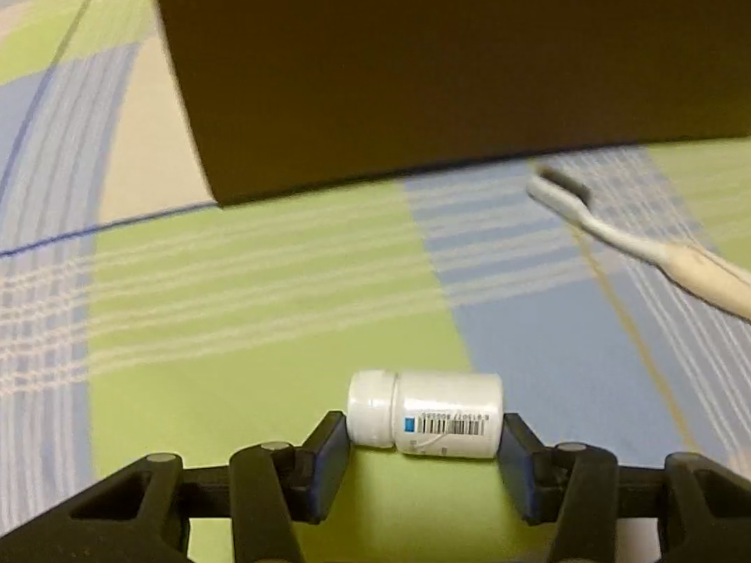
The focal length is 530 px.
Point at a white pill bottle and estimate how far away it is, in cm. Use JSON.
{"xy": [422, 412], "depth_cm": 14.2}
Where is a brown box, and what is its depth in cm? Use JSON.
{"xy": [364, 15], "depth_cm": 15.3}
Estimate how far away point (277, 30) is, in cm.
14.8
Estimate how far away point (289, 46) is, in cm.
15.5
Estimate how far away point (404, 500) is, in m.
0.158
